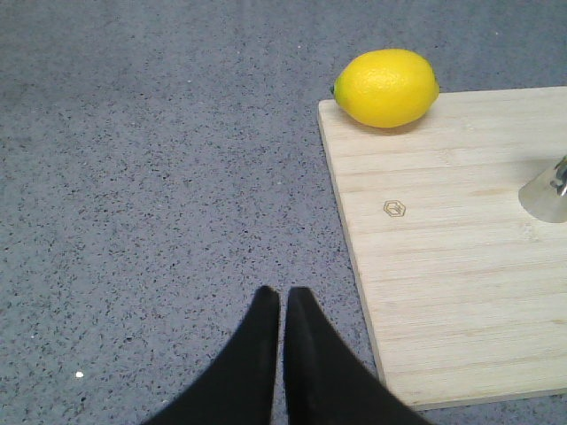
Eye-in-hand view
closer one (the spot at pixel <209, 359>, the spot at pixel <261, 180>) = The spot at pixel <209, 359>.
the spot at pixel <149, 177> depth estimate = 378 mm.
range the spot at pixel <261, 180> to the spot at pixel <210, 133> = 78 mm.
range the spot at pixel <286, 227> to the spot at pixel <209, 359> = 115 mm.
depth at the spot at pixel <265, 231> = 344 mm.
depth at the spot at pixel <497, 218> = 337 mm.
